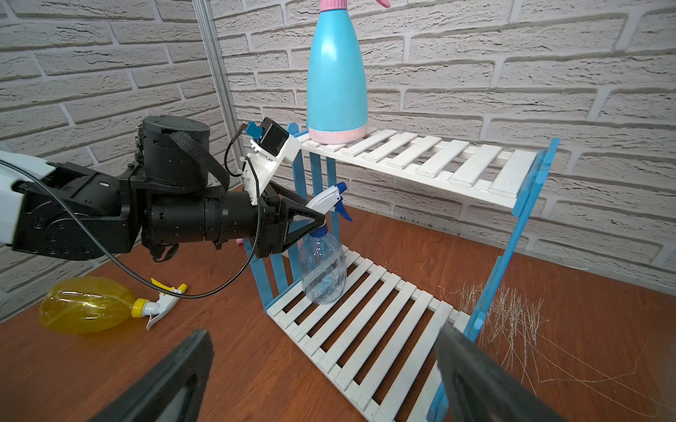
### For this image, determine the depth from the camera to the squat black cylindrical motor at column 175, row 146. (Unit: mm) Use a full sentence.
The camera is separated from the squat black cylindrical motor at column 175, row 146 by 222 mm.

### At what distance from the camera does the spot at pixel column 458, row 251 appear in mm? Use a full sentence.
The distance between the camera and the spot at pixel column 458, row 251 comes out to 537 mm.

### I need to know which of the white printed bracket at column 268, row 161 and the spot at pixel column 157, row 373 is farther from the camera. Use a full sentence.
Between the white printed bracket at column 268, row 161 and the spot at pixel column 157, row 373, the more distant from the lens is the white printed bracket at column 268, row 161.

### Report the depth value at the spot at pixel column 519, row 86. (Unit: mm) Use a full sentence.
The spot at pixel column 519, row 86 is at a depth of 433 mm.

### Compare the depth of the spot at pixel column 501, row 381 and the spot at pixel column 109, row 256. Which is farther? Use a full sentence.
In this photo, of the spot at pixel column 501, row 381 and the spot at pixel column 109, row 256, the more distant one is the spot at pixel column 109, row 256.

